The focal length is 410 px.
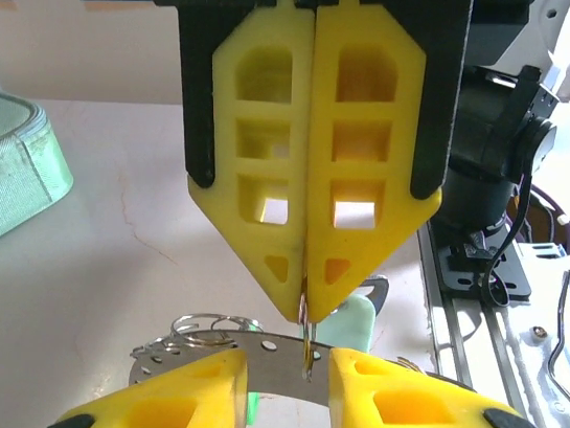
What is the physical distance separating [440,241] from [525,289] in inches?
2.98

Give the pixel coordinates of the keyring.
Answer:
(305,345)

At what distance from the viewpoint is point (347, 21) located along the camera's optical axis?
0.071m

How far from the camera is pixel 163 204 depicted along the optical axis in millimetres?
432

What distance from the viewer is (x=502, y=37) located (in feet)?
0.364

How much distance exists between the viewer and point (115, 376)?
283mm

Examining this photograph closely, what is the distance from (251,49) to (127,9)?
66.6 centimetres

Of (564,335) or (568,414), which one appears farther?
(564,335)

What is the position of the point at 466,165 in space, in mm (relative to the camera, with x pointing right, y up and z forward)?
(148, 39, 336)

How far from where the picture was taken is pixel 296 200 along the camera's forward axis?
0.081 metres

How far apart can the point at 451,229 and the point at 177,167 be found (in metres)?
0.308

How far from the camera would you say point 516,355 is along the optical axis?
291 millimetres

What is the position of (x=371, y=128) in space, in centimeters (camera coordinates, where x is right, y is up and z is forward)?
(1.6, 1.6, 7.7)

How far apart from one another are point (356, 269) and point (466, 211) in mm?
312

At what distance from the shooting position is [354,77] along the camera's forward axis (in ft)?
0.253

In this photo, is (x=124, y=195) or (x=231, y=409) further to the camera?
(x=124, y=195)

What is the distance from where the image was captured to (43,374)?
28.4cm

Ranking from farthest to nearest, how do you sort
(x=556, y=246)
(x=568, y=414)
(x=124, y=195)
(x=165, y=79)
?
(x=165, y=79) → (x=124, y=195) → (x=556, y=246) → (x=568, y=414)
